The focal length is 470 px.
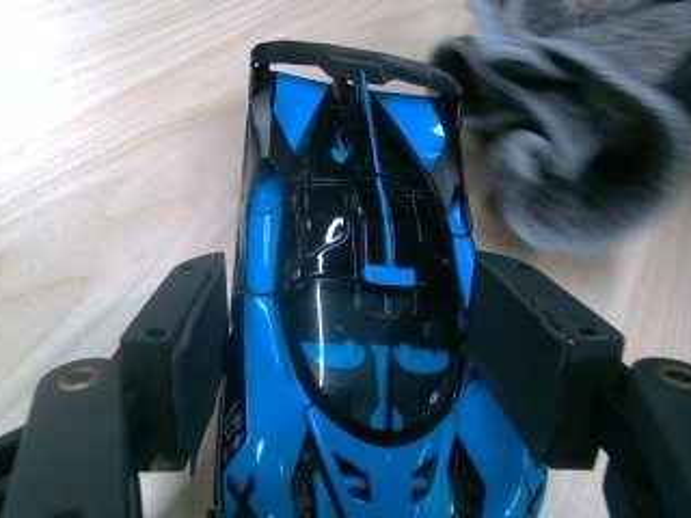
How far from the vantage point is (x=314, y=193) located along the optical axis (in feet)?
0.379

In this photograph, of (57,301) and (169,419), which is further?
(57,301)

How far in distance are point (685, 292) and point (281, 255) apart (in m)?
0.152

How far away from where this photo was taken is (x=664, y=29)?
0.518ft

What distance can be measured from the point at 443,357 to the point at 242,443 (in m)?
0.041

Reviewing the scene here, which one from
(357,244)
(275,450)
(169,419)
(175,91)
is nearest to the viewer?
(169,419)

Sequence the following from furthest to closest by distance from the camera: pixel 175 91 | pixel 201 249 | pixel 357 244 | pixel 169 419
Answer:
pixel 175 91 > pixel 201 249 > pixel 357 244 > pixel 169 419

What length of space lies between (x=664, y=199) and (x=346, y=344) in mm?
109

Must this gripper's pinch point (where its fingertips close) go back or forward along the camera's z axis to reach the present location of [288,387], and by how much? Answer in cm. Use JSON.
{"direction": "back", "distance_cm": 2.0}

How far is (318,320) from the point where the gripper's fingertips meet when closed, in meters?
0.016

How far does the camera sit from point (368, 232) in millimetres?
111

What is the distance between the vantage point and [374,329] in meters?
0.102

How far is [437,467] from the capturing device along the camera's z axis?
0.080 meters

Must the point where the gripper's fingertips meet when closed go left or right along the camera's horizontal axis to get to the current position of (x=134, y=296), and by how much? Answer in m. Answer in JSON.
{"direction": "left", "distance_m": 0.056}

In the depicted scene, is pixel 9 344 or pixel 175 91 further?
pixel 175 91

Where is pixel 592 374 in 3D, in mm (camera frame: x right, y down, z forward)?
(34, 16, 69)

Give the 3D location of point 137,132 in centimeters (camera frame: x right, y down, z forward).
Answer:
(-7.1, -4.3, 15.4)

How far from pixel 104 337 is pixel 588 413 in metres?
0.105

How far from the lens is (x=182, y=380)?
0.222ft

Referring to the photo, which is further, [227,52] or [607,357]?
[227,52]

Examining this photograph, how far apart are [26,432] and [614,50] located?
0.186 meters

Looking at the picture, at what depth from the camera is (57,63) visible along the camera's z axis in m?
0.164

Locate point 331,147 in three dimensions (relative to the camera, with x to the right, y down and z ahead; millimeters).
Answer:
(-4, -29, 124)

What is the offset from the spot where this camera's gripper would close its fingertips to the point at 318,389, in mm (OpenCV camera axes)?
(-5, 19, -19)

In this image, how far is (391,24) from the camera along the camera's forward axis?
23.6 cm

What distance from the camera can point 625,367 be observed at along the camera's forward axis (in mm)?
69

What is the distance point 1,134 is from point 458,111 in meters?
0.145
